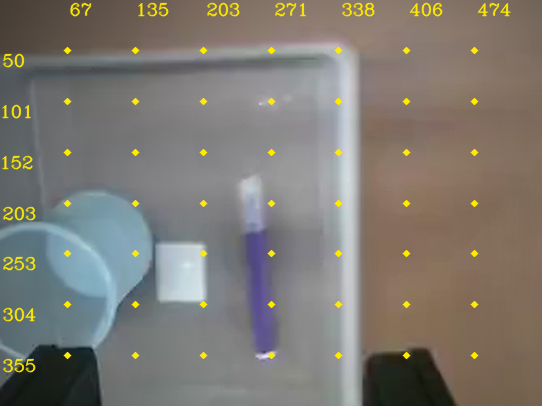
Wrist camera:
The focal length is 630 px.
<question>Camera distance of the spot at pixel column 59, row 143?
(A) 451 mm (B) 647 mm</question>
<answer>A</answer>
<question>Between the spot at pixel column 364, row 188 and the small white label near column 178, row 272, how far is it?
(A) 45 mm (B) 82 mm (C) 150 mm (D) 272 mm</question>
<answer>C</answer>
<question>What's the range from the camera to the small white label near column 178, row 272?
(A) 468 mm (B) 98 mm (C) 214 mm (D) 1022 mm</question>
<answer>A</answer>
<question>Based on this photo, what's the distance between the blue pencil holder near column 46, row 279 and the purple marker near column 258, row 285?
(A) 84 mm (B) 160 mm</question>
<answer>B</answer>
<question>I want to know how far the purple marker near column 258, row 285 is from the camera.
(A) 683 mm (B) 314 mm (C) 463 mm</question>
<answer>C</answer>
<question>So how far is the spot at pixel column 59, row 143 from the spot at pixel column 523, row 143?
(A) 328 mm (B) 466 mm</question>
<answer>A</answer>
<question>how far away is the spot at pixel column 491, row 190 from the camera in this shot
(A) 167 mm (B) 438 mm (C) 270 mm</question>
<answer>B</answer>
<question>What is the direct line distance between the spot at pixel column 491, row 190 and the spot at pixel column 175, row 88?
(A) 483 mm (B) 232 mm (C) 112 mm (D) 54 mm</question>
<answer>B</answer>
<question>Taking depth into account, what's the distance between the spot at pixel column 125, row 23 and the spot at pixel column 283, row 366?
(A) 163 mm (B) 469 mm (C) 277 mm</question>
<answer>C</answer>
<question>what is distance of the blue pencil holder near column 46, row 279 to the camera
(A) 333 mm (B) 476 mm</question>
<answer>B</answer>
